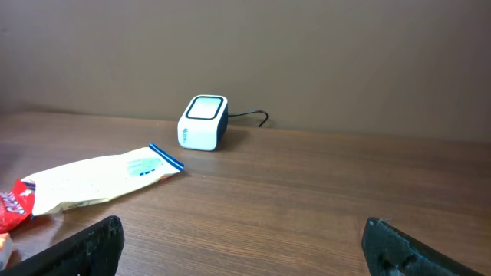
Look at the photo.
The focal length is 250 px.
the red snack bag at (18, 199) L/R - Left
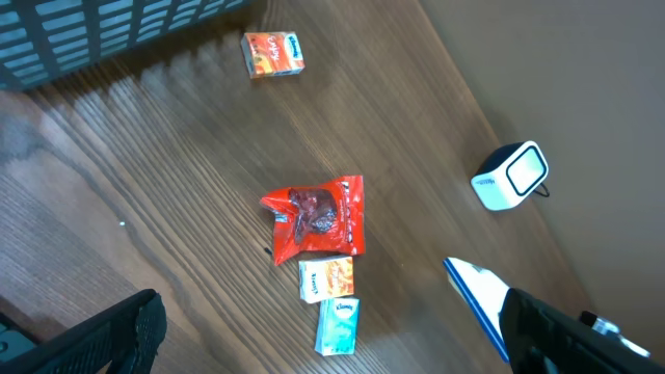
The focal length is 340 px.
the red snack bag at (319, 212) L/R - Left
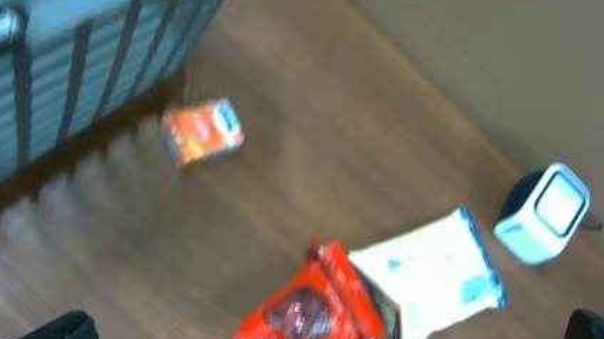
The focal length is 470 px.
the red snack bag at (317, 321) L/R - Left
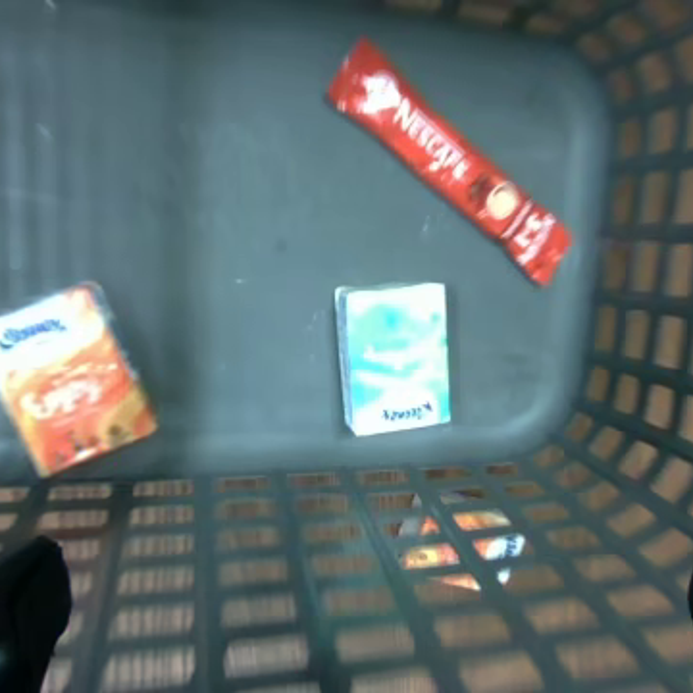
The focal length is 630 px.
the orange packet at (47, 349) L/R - Left
